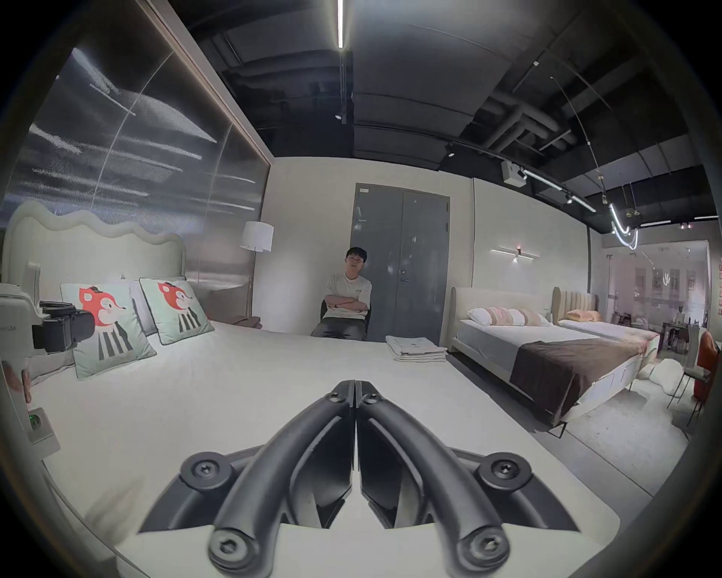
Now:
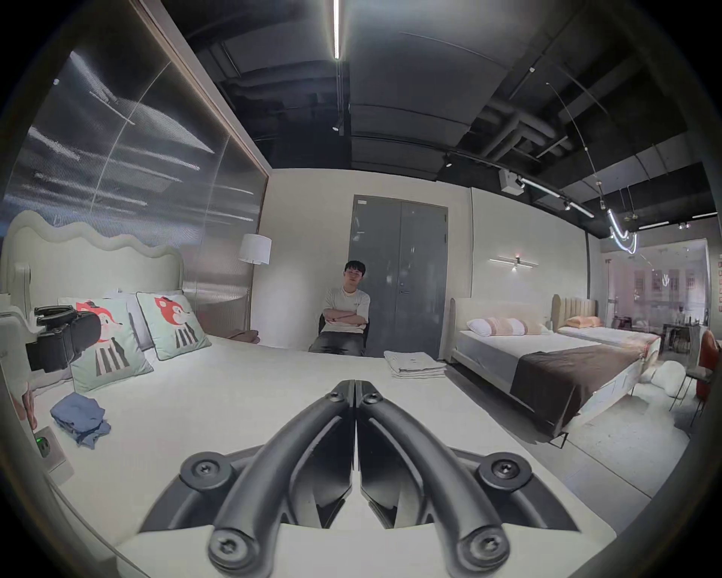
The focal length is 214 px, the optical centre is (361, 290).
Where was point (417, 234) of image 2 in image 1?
[419, 223]
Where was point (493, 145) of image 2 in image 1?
[496, 136]
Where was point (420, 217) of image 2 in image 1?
[422, 206]
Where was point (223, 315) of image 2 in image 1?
[226, 302]
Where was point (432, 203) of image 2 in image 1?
[434, 192]
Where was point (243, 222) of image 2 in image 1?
[245, 211]
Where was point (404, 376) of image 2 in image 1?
[406, 360]
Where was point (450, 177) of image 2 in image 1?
[453, 167]
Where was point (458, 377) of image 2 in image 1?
[458, 365]
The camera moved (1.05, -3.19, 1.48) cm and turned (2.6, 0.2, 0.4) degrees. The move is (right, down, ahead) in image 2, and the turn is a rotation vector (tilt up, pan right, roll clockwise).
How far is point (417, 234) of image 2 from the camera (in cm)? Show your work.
Same point in image 1: (419, 223)
Lens distortion: small
With the camera's turn undone = (419, 223) rotated by (-2.6, -0.2, -0.4) degrees = (417, 233)
Parallax in y = 233 - 234 = -1 px, too small to triangulate
Depth by eye ≈ 295.5 cm
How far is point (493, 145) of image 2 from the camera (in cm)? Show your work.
Same point in image 1: (496, 136)
Lens distortion: too large to triangulate
Depth by eye ≈ 243.8 cm
